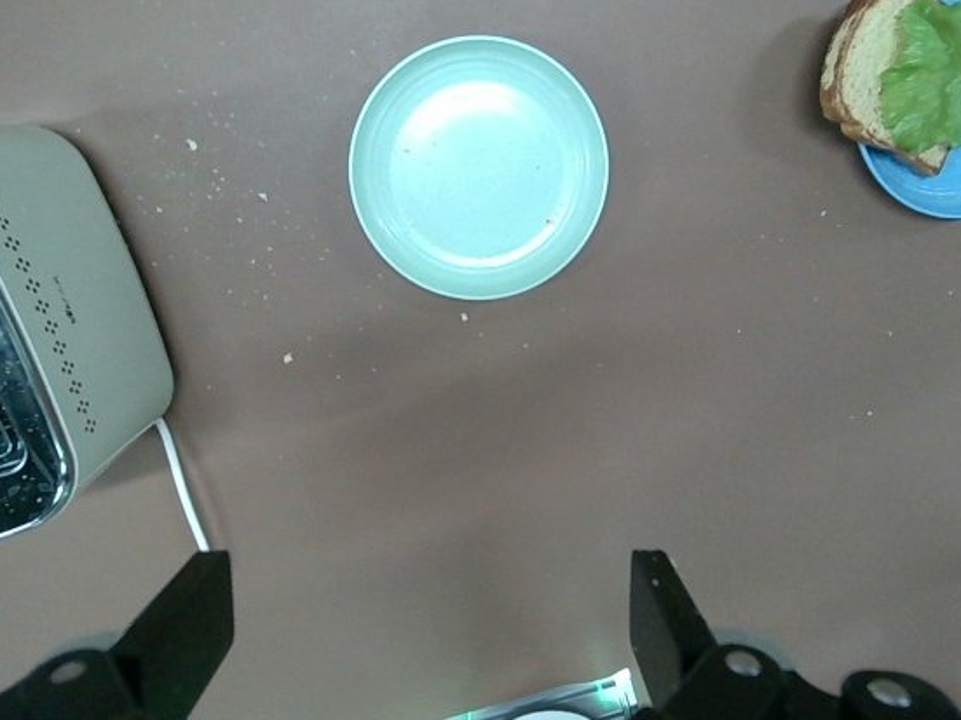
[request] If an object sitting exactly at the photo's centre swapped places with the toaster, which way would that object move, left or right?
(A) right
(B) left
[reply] B
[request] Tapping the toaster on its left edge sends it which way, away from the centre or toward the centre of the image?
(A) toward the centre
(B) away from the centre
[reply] A
